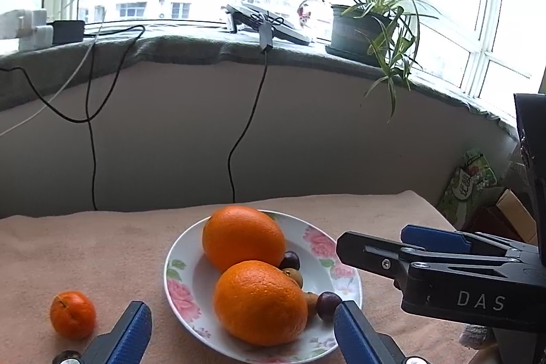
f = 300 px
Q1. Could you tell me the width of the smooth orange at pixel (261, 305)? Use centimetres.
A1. 7.2

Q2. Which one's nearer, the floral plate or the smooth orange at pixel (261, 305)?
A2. smooth orange

